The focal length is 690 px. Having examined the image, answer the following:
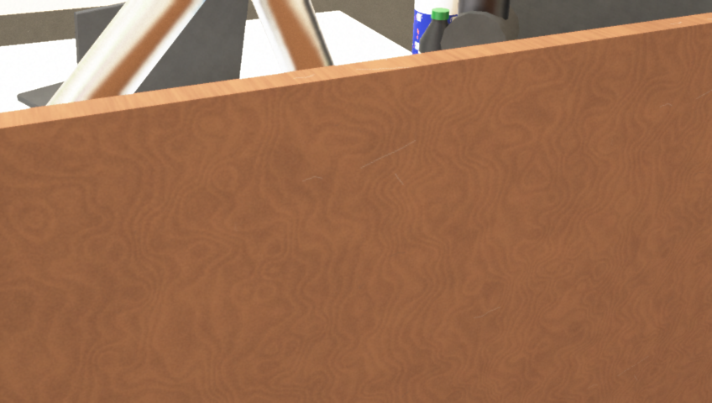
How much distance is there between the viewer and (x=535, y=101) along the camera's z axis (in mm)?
448

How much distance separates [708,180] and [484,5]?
44.3cm

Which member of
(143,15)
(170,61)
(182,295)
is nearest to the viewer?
(182,295)

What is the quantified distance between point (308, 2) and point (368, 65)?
0.837 ft

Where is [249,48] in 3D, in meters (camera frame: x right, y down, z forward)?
(-0.232, -0.335, 1.513)

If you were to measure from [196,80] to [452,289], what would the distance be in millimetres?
859

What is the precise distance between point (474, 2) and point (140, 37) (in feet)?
1.670

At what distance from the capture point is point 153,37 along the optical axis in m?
0.573

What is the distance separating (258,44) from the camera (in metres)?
1.540

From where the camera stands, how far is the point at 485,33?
926mm

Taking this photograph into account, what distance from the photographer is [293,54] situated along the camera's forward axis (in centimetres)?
62.7

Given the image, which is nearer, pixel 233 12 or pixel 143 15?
pixel 143 15

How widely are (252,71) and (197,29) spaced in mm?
227

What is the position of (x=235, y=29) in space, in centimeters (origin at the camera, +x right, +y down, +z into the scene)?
(-21.5, -30.6, 123.4)

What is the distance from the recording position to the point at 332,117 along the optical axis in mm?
386

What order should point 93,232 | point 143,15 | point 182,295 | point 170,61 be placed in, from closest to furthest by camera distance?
1. point 93,232
2. point 182,295
3. point 143,15
4. point 170,61

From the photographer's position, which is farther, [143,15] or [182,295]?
[143,15]

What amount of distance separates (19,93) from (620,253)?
1070 mm

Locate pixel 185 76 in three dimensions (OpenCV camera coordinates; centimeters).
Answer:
(-29.6, -21.7, 120.6)

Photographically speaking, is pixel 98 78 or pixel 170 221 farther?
pixel 98 78

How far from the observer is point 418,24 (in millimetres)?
1224

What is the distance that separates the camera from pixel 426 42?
1157 millimetres

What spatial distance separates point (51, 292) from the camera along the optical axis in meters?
0.359
